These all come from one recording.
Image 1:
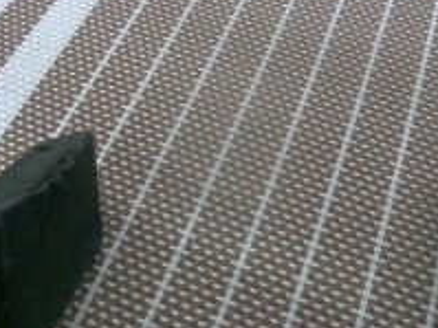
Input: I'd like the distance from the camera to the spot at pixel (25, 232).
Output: about 6.6cm
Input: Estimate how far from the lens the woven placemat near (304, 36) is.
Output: about 12.5cm
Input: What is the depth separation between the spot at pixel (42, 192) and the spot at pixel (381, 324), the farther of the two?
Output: about 2.5cm
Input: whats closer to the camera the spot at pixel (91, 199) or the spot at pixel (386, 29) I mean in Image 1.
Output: the spot at pixel (91, 199)
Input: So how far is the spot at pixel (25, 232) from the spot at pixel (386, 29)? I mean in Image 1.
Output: about 10.3cm
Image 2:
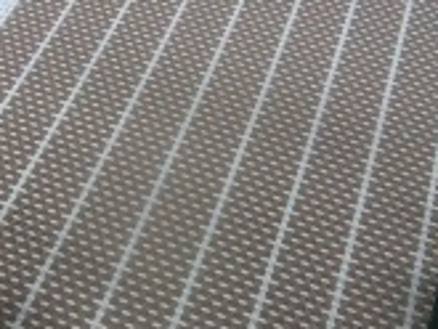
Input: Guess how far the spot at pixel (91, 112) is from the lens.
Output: about 12.2cm
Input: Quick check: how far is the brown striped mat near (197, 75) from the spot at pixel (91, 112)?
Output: about 2.5cm
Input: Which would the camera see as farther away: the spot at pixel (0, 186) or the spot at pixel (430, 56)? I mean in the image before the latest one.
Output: the spot at pixel (430, 56)
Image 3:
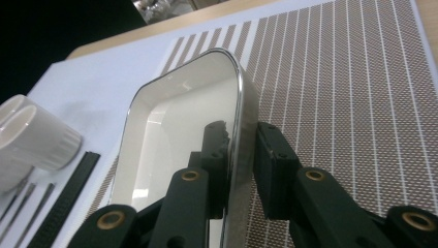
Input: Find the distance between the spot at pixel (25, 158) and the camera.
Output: about 26.5cm
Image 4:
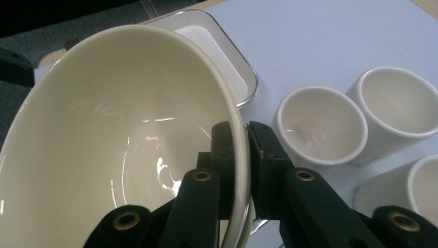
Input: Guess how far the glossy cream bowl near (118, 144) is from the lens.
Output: about 12.9cm
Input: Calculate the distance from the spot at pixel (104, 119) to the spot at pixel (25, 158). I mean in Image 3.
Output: about 9.9cm
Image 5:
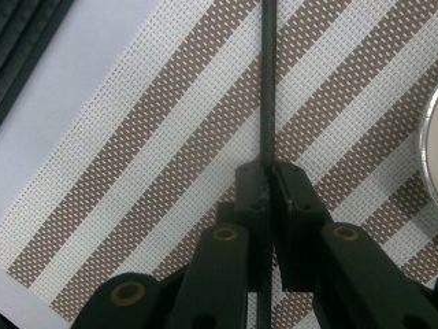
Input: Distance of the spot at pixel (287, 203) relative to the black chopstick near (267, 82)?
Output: about 4.6cm
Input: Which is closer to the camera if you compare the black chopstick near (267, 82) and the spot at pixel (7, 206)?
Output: the black chopstick near (267, 82)
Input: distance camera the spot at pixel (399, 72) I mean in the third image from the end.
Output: about 17.7cm
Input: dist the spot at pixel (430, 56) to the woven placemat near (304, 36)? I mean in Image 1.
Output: about 3.3cm
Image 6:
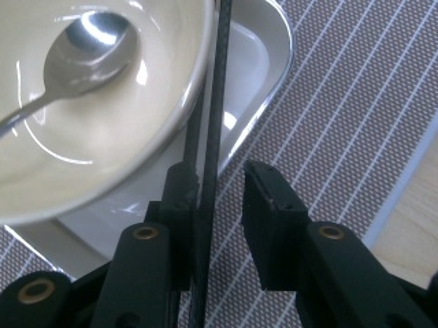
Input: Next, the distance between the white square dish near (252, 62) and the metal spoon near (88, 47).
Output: about 7.8cm
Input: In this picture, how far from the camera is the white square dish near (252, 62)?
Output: about 15.1cm
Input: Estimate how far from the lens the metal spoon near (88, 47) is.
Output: about 12.7cm
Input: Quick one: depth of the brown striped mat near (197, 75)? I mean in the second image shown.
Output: about 13.1cm
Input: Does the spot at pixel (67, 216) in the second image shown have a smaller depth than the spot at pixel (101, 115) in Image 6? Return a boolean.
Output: true
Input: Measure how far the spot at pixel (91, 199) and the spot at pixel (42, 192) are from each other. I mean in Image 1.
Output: about 1.6cm
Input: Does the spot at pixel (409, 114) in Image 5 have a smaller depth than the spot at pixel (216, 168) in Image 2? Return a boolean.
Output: true
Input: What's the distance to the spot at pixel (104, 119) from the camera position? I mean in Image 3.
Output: about 32.1cm
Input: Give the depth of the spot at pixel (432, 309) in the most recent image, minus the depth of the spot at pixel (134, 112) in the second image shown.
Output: -6.4cm
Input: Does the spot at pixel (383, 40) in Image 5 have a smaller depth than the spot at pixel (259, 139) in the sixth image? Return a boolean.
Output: true
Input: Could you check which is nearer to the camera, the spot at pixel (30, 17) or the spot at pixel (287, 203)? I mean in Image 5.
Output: the spot at pixel (287, 203)
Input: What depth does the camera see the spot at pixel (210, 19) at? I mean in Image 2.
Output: about 14.0cm
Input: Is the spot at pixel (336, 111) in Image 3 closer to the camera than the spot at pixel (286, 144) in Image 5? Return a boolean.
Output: false
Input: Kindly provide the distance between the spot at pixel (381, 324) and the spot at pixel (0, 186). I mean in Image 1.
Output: about 7.3cm
